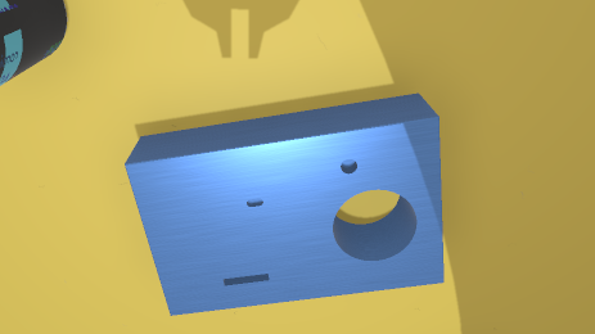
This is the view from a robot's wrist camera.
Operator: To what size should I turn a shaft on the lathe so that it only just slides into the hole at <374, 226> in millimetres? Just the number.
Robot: 46
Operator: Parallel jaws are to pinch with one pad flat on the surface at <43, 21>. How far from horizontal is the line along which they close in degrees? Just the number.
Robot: 0
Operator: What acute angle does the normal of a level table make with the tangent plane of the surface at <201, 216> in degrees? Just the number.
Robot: 90
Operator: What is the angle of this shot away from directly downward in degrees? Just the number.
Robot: 25
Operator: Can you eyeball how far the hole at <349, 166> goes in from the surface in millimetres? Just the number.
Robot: 8
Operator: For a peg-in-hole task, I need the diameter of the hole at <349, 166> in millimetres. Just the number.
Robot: 9
